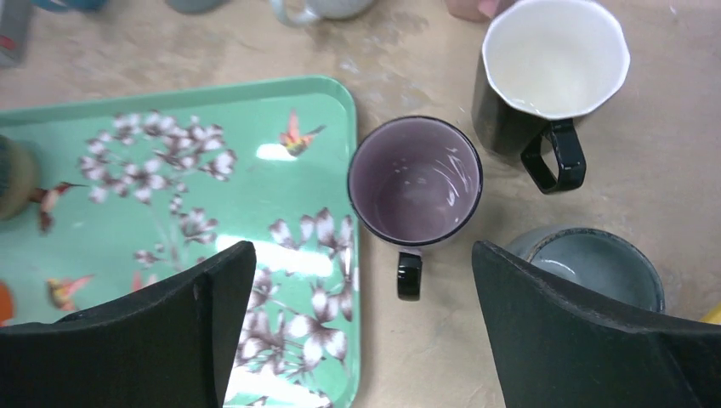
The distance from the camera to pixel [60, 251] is 14.4 inches.
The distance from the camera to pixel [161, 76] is 15.8 inches.
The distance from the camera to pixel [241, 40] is 15.6 inches.
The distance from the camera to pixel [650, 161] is 11.9 inches.
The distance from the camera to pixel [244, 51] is 15.4 inches.
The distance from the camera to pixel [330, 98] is 14.1 inches.
